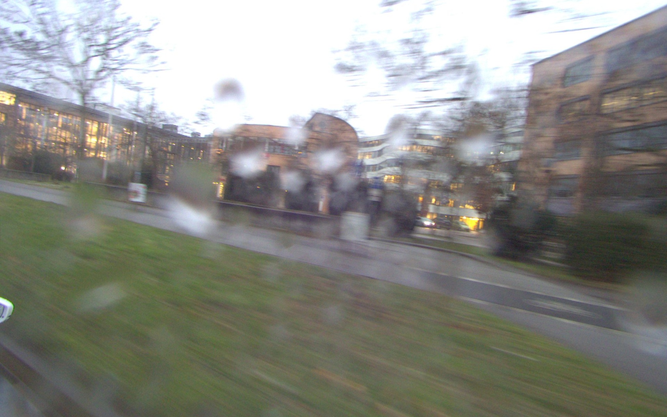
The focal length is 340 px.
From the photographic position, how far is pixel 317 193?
852 inches

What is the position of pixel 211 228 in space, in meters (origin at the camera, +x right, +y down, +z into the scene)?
(-4.70, 0.38, 13.06)

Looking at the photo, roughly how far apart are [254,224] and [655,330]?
44.8 ft

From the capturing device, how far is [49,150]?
35.2 meters

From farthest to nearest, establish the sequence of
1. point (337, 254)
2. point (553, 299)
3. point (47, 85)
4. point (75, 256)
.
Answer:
point (47, 85), point (337, 254), point (553, 299), point (75, 256)

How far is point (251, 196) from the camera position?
82.0 ft

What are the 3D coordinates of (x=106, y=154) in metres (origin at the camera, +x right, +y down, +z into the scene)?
(-21.11, -5.62, 31.64)

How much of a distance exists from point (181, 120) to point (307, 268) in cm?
2591

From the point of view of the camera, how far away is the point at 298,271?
6870 millimetres

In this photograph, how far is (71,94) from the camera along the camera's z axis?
38.1 ft

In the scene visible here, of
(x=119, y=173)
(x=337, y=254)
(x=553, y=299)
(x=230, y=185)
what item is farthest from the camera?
(x=119, y=173)

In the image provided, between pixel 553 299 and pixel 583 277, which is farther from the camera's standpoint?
pixel 583 277

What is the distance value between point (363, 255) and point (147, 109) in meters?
23.1

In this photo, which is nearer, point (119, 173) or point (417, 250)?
point (417, 250)

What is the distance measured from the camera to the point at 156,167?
2814 cm

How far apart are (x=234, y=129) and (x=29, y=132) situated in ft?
104

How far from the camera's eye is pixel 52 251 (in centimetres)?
614

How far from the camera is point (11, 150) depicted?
39.8 meters

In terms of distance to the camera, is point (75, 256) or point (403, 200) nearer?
point (75, 256)

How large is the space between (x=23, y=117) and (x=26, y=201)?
44.6 metres

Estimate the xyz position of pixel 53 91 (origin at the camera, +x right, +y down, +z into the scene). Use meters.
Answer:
(-9.80, -4.22, 11.94)

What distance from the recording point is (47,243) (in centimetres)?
673

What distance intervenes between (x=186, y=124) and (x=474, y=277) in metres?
26.3
